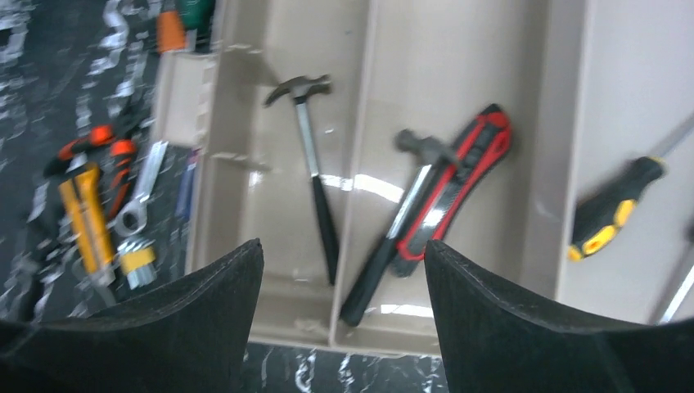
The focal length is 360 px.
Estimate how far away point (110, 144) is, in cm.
43.0
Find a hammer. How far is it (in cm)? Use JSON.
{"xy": [302, 86], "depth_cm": 41.1}
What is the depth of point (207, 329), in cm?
8.9
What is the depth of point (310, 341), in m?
0.322
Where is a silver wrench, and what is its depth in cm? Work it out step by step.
Position in the image: (131, 219)
Endpoints: (123, 236), (165, 151)
Apparent size = √((165 − 123)² + (236 − 151)²) = 95 px
Actual size ≈ 11.5 cm
Depth = focal length × actual size ÷ apparent size = 360 × 11.5 ÷ 95 = 43.6 cm
